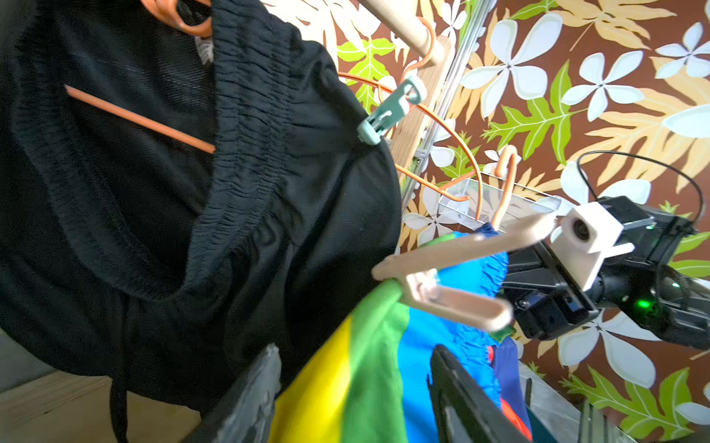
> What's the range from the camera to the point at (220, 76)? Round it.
14 cm
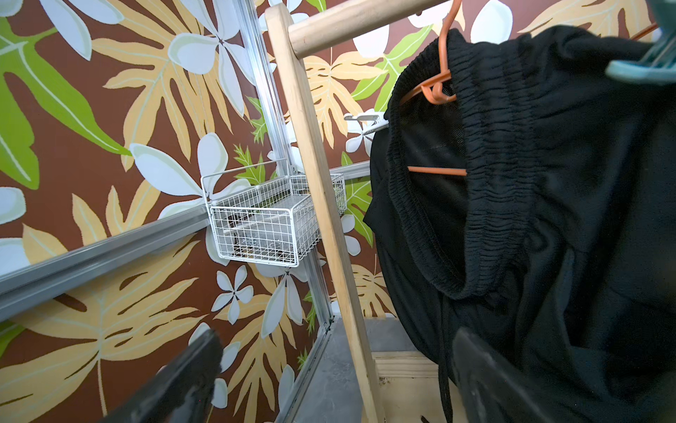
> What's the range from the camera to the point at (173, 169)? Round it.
36 cm
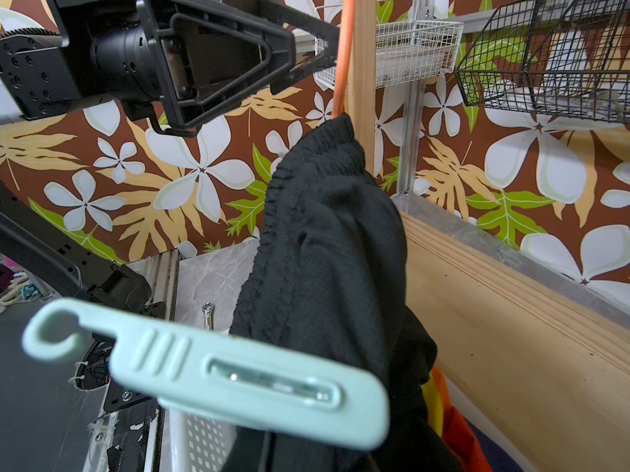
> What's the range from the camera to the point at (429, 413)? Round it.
15 cm
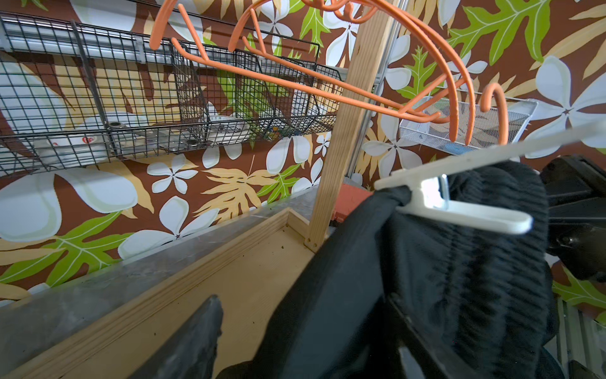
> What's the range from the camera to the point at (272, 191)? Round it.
72 cm
